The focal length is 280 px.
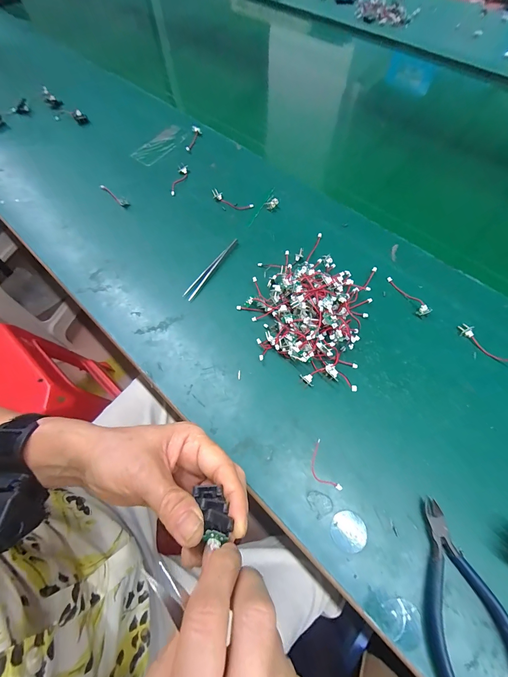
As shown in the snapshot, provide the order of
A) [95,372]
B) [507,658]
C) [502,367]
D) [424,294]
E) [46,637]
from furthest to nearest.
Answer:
[95,372] > [424,294] > [502,367] > [507,658] > [46,637]

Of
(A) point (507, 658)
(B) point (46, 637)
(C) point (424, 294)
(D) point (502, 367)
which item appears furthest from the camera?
(C) point (424, 294)

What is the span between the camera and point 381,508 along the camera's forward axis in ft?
0.775

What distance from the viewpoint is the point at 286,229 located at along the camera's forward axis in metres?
0.382

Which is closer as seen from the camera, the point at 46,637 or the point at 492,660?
the point at 46,637

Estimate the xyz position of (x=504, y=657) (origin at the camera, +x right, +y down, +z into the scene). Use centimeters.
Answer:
(17.8, 22.7, 20.0)

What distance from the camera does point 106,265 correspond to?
36.8 cm

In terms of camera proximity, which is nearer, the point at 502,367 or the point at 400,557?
the point at 400,557

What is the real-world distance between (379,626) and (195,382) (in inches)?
9.54

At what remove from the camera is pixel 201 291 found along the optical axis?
34.0cm

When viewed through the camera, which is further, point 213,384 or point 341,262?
point 341,262

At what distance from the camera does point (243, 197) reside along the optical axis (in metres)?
0.415

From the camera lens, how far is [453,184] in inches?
16.71

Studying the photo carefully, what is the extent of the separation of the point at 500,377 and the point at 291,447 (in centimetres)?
23.1

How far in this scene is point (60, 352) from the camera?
883 millimetres

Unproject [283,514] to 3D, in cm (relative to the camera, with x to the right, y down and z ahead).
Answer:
(2.5, 15.0, 23.9)

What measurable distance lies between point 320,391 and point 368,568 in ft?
0.473

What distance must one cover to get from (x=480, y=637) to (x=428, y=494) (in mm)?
93

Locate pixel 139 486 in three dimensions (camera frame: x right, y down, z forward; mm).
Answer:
(-76, 98, 186)

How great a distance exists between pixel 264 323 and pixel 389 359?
139 millimetres

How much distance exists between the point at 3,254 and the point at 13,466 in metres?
0.944

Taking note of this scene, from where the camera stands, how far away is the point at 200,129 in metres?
0.492

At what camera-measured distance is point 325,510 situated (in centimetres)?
23.9
